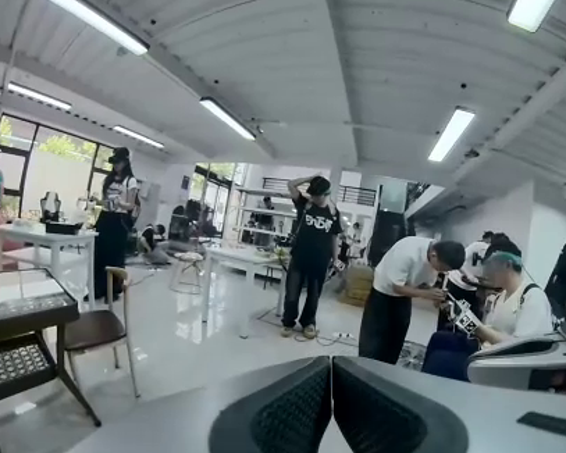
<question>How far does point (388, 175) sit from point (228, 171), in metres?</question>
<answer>3.42</answer>
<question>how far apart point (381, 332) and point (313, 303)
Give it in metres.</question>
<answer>0.91</answer>
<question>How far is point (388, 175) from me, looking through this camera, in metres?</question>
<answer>3.74</answer>
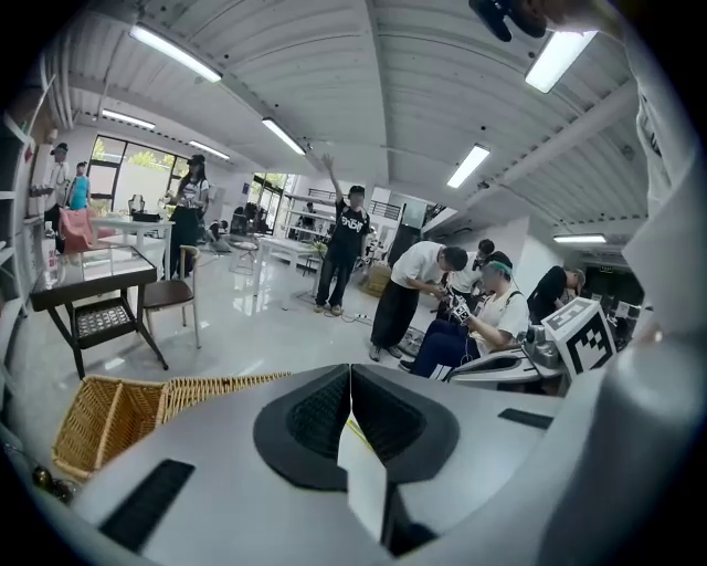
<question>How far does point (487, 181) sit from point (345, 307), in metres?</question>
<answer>3.37</answer>
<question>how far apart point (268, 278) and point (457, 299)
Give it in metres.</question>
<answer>2.88</answer>
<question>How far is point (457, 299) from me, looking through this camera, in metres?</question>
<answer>1.02</answer>
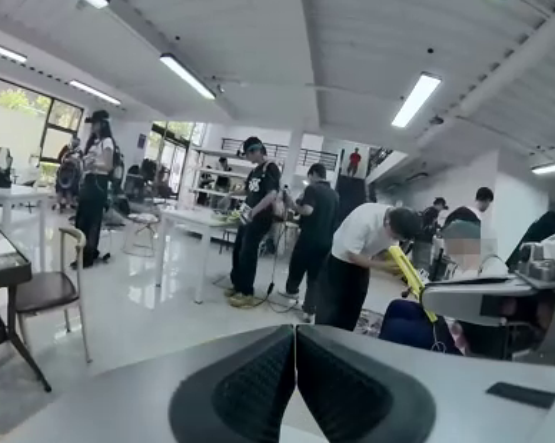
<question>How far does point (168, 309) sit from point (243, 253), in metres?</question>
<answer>0.87</answer>
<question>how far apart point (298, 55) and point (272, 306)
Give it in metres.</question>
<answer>2.87</answer>
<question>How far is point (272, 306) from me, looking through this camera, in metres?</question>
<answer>2.10</answer>
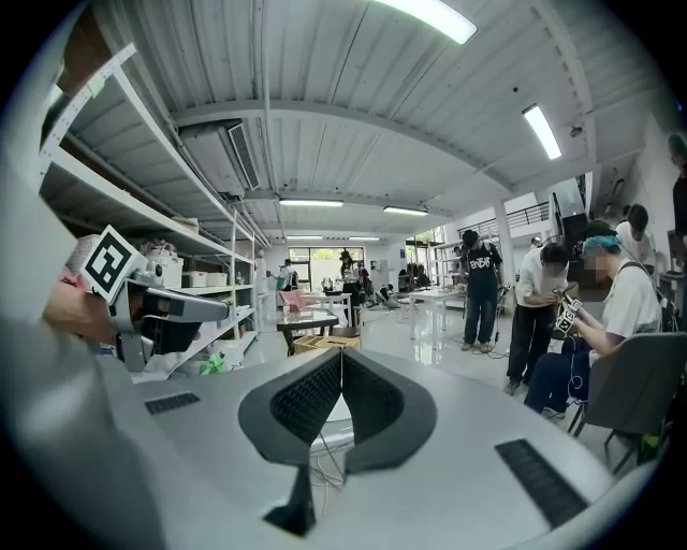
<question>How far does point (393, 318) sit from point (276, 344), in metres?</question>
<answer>2.68</answer>
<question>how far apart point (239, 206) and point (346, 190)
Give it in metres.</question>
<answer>2.20</answer>
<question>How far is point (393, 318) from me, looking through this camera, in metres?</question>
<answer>3.81</answer>
